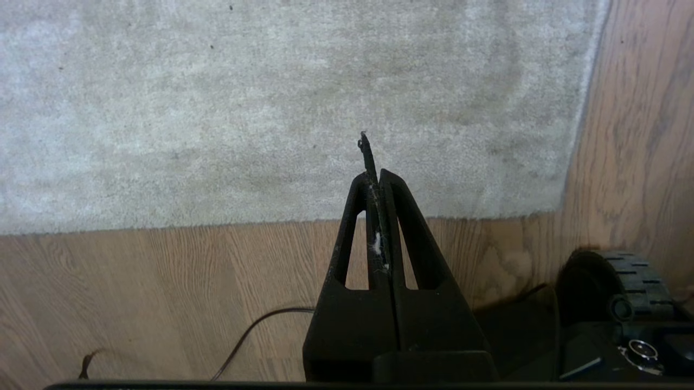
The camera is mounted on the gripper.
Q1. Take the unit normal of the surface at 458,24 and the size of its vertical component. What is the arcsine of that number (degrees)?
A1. 89

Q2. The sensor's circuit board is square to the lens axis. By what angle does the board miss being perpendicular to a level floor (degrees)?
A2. 67

